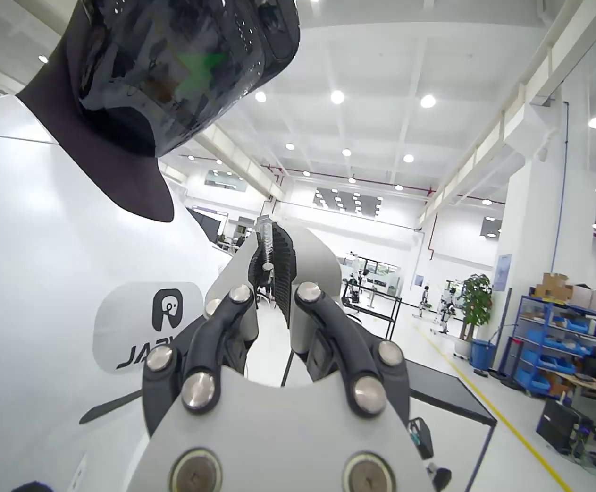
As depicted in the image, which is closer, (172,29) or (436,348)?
(172,29)

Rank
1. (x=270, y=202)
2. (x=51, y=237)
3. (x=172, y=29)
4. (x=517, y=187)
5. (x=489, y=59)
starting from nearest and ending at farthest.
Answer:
(x=51, y=237), (x=172, y=29), (x=489, y=59), (x=517, y=187), (x=270, y=202)

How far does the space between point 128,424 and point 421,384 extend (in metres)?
0.965

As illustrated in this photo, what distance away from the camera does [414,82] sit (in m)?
4.286

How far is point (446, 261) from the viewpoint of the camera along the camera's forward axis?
666.5cm

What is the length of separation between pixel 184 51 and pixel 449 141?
6.847 m

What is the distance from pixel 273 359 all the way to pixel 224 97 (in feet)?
9.087

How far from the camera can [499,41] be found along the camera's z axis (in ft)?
10.444

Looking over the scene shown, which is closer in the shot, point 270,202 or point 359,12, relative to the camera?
point 359,12

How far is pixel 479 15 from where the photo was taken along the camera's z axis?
2.986 metres

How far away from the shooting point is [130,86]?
0.574ft

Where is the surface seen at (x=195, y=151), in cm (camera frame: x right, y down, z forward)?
(-302.7, -272.0, 632.7)

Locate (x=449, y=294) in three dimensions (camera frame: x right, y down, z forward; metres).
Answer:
(3.789, 1.249, 5.842)

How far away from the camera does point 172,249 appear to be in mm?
200

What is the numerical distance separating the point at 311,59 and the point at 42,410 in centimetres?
568.6

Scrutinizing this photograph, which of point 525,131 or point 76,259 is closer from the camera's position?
point 76,259

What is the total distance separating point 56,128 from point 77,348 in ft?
0.533

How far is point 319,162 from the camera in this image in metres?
7.384

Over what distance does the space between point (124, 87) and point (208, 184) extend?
719.4cm

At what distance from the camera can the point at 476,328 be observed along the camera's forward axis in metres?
4.143

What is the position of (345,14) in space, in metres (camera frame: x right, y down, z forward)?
(0.800, -3.883, 3.528)

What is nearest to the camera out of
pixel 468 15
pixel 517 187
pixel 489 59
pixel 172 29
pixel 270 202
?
pixel 172 29

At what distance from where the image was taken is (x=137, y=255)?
16.6 cm
